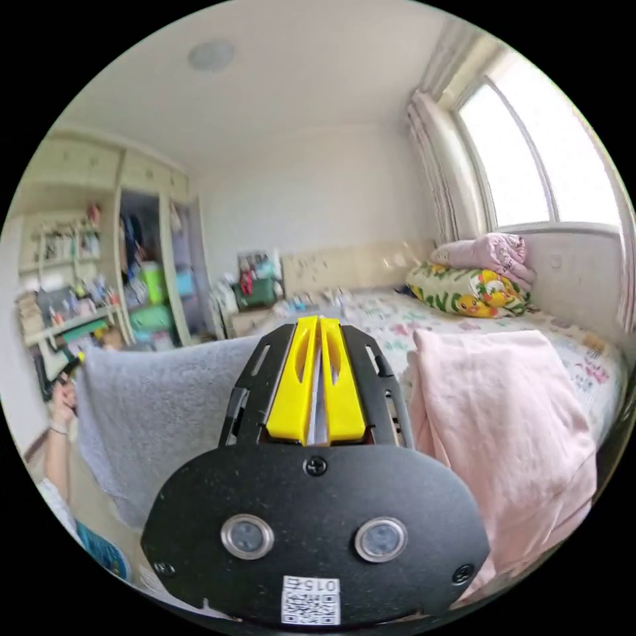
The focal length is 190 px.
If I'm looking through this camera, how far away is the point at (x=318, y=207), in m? 2.24
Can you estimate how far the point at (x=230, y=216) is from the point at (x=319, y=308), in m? 1.91
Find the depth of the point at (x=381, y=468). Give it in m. 0.04
